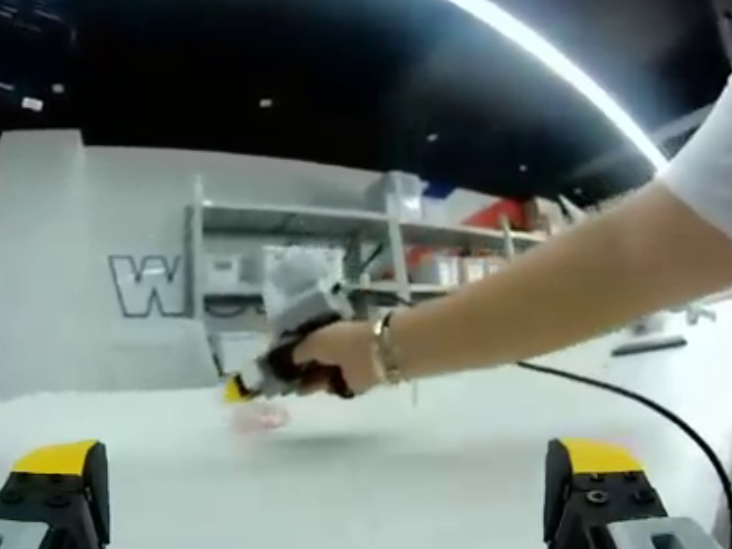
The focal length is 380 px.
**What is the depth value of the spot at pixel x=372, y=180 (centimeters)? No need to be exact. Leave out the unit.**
391

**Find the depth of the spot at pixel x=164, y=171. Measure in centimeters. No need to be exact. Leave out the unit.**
272

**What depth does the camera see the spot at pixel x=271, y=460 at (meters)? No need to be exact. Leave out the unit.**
0.30

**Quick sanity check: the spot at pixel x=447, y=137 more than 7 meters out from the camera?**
no

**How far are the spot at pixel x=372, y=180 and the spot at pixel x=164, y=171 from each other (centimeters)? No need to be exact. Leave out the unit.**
208

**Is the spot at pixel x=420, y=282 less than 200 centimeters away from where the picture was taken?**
no

